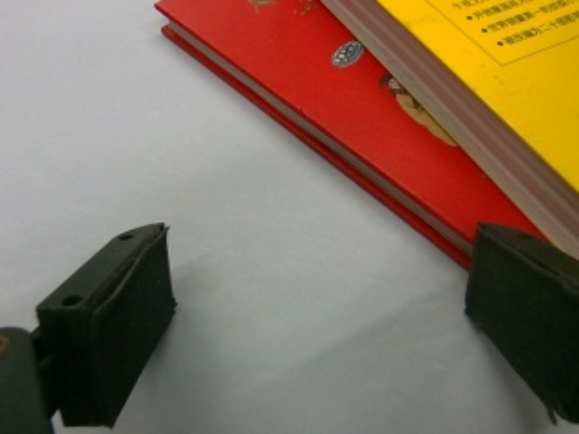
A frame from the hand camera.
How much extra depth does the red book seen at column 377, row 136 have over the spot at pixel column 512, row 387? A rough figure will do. 22 mm
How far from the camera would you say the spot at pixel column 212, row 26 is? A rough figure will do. 140 mm
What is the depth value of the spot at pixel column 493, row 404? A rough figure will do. 91 mm
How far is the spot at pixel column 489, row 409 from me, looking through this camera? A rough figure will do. 90 mm
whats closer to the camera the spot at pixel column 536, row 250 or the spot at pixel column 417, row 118 the spot at pixel column 536, row 250
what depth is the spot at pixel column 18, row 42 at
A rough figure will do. 154 mm
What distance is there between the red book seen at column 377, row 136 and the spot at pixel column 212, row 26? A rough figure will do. 74 mm
